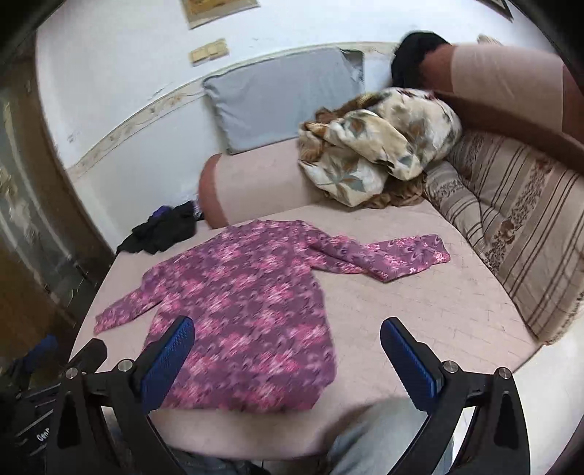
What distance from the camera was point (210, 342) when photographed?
0.365 m

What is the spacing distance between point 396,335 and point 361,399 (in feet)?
0.849

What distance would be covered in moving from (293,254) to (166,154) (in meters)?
0.825

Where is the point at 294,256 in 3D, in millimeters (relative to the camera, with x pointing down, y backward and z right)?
(19, -565, 14)

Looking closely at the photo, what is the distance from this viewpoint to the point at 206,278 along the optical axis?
55.8 centimetres

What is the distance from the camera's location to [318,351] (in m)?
0.345

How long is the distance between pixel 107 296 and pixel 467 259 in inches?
43.16

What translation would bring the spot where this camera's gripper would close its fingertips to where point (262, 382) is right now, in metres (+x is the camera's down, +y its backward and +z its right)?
(0.167, -0.168, -0.042)

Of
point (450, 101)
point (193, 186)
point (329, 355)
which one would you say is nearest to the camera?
point (329, 355)

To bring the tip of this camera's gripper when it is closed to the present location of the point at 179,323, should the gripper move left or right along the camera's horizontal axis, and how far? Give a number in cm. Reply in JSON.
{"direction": "left", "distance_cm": 5.5}

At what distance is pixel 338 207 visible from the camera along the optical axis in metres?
0.708

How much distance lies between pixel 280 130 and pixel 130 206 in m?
0.926

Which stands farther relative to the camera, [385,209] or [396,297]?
[385,209]

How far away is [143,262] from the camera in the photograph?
2.340ft

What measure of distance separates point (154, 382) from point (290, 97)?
913 millimetres

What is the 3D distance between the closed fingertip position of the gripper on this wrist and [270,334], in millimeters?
280

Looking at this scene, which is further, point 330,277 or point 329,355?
point 330,277

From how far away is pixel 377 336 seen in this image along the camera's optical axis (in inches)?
13.33

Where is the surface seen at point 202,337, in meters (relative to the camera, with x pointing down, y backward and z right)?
(0.167, -0.378, -0.164)

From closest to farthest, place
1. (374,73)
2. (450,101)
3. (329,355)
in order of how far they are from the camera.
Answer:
(329,355) → (450,101) → (374,73)

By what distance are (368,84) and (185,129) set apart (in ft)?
2.761

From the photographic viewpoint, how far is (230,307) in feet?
1.450

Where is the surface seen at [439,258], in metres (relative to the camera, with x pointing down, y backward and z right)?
(0.022, -0.425, 0.338)

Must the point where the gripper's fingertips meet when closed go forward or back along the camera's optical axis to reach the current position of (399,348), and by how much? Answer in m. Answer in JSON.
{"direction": "back", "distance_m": 0.045}

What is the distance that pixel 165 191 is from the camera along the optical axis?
39.60 inches

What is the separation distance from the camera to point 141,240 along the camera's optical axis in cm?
78.3

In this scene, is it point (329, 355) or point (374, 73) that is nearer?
point (329, 355)
